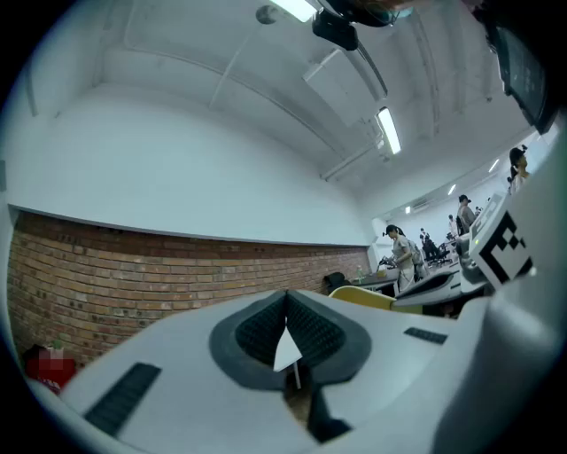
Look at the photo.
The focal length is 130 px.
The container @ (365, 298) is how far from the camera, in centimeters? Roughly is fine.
Its depth is about 17 centimeters.
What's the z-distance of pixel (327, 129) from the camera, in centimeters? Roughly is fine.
It's roughly 200 centimeters from the lens.
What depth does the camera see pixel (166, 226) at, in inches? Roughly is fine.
Somewhere near 26 inches.
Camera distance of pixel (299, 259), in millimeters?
Roughly 1488 millimeters from the viewpoint.
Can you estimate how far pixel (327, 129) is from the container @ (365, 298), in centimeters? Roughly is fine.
Around 265 centimeters.
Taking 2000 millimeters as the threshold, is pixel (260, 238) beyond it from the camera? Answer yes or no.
no
